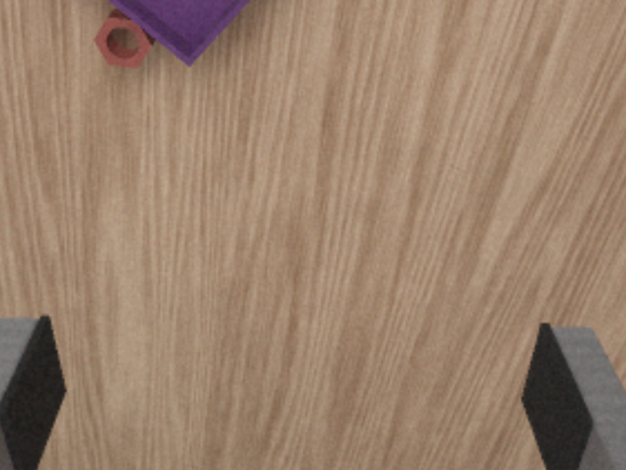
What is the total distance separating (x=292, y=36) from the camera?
0.262 meters

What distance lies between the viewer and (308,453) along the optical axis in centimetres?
41.6

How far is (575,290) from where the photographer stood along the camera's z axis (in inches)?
13.43

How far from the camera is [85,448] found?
16.30 inches

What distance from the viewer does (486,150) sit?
11.57 inches

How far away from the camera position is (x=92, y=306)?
0.346 metres

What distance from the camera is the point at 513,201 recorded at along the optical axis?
0.310m

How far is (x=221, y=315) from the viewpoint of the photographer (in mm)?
350

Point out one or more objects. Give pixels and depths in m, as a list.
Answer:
- nut [119,52]: 0.259 m
